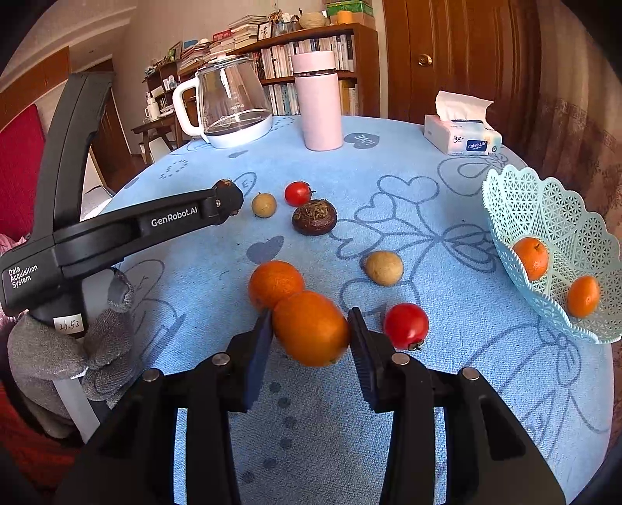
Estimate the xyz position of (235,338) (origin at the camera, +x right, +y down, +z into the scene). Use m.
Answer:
(-0.031, 0.035, 0.093)

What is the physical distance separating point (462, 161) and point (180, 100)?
0.547 m

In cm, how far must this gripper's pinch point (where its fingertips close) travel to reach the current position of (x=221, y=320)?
7.7

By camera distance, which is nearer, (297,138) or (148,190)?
(148,190)

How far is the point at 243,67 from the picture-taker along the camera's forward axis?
34.4cm

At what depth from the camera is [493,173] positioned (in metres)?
0.174

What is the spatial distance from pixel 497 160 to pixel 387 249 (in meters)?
0.325

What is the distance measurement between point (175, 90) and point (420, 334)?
56.4 centimetres

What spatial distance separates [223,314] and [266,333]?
0.077m

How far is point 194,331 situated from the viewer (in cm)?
16.1

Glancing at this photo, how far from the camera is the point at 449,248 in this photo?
0.187 metres

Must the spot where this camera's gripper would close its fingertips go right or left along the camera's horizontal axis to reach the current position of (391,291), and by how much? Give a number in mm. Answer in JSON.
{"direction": "right", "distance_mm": 60}

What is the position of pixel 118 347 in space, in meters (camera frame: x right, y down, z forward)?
(-0.110, 0.054, 0.098)

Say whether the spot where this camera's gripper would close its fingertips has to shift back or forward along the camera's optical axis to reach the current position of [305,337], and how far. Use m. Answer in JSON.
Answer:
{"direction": "back", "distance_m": 0.024}

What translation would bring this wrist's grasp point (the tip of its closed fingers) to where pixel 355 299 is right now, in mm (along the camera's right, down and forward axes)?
(32, -4, 38)

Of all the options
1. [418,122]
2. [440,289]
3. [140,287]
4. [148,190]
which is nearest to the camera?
[440,289]

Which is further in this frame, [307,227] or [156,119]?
[156,119]

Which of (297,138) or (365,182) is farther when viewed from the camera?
(297,138)

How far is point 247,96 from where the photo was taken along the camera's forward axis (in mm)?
382

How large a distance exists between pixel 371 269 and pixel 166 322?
0.168m

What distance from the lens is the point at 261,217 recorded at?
0.244m

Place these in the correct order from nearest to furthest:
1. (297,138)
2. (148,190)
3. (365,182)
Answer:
(365,182) → (148,190) → (297,138)

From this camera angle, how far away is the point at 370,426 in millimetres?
106

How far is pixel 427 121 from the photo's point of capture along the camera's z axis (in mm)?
345

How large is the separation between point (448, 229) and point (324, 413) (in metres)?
0.193

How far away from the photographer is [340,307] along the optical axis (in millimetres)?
165

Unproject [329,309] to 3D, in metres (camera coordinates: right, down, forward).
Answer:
(0.010, 0.026, 0.112)
